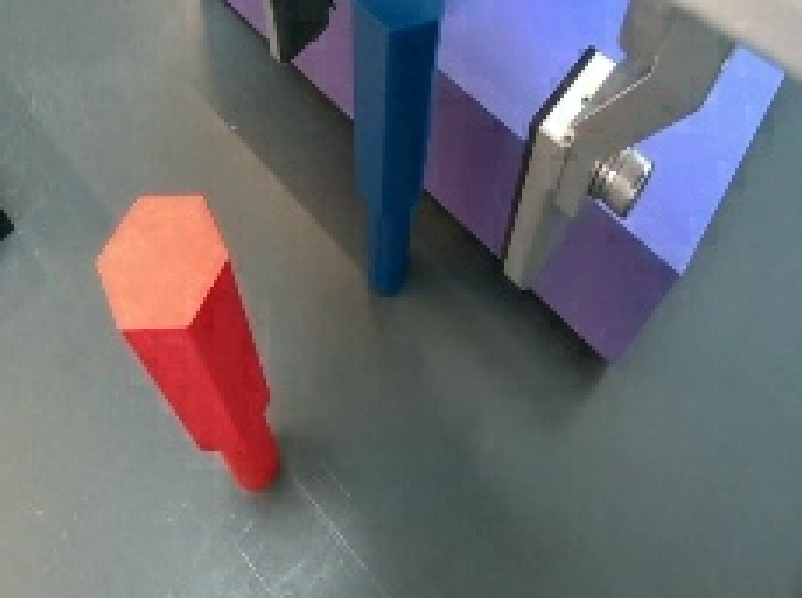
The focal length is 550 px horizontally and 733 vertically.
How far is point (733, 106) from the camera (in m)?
0.170
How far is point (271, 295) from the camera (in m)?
0.203
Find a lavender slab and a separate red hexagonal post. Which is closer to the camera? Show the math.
Lavender slab: at (520, 22), depth ~ 18.4 cm
Separate red hexagonal post: at (169, 281), depth ~ 9.2 cm
Comparison: 9.2 < 18.4
Answer: separate red hexagonal post
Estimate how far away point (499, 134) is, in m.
0.170
